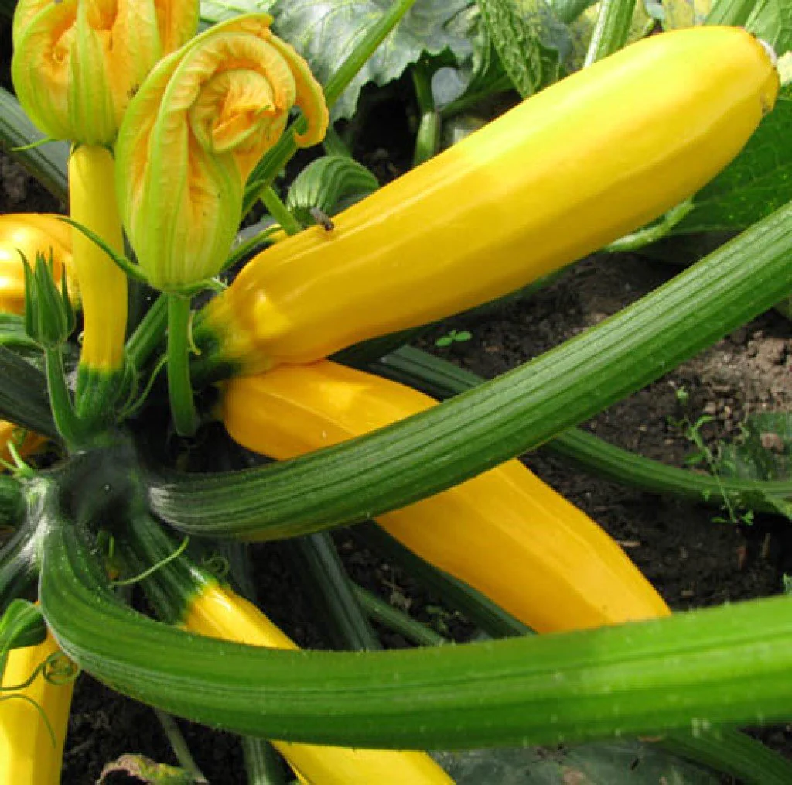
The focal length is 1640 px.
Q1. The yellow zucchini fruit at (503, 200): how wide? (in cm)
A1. 5.4 cm.

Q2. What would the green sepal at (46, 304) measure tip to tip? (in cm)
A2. 3.0 cm.

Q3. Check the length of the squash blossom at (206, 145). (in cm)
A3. 8.4 cm.

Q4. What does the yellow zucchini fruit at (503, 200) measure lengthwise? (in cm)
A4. 22.1 cm.

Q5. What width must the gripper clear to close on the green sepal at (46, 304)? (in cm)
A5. 1.5 cm.

